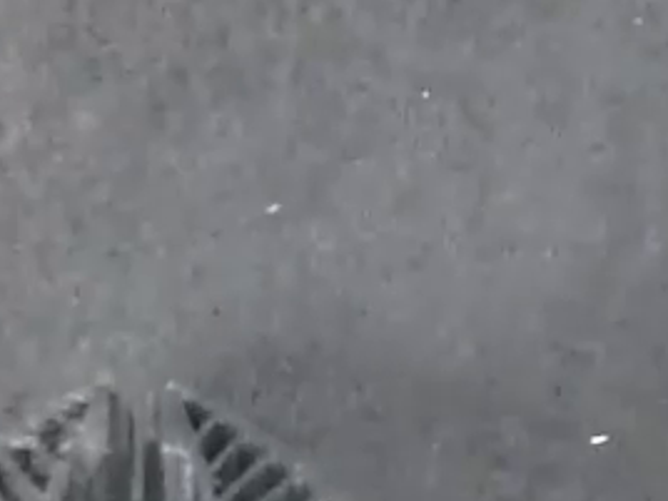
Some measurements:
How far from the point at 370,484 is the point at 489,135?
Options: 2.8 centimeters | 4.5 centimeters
4.5 centimeters
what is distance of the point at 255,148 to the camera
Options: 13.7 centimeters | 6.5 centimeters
13.7 centimeters
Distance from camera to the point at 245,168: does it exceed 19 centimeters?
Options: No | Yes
No
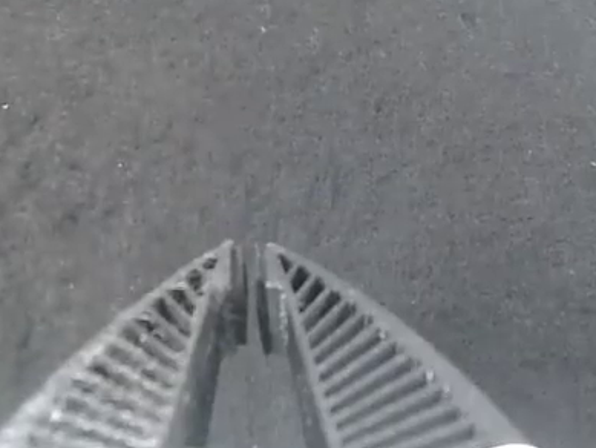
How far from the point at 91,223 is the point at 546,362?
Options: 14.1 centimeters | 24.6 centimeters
14.1 centimeters
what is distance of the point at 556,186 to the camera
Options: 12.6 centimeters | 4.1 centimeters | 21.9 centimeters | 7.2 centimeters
21.9 centimeters
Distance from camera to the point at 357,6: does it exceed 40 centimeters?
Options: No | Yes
No
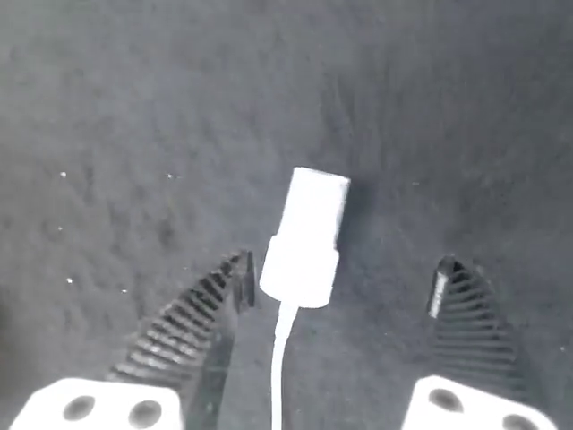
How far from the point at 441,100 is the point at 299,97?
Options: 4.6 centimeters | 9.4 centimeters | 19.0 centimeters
4.6 centimeters
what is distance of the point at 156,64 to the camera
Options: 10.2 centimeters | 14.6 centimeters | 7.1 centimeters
14.6 centimeters
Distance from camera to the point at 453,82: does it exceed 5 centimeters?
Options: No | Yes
Yes
